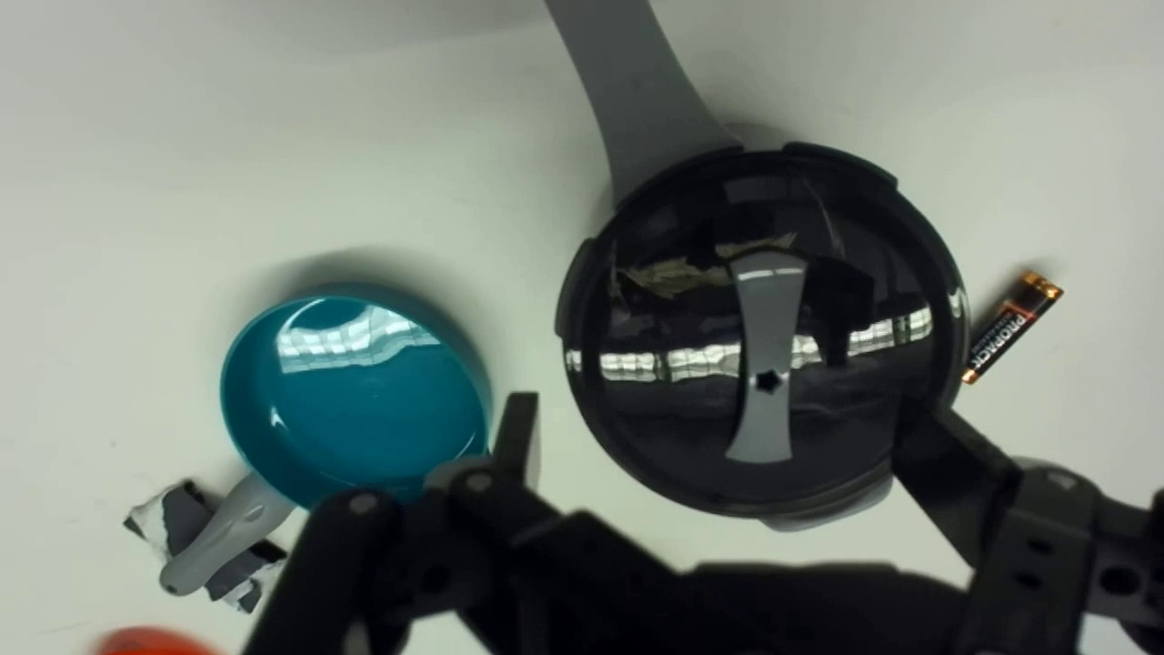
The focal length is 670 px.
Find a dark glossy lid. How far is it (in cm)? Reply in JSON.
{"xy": [761, 307], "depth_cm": 17.6}
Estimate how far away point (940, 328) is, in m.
0.19
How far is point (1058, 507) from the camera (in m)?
0.11
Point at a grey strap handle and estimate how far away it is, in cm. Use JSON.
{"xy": [660, 128], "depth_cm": 17.7}
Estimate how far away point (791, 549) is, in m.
0.34
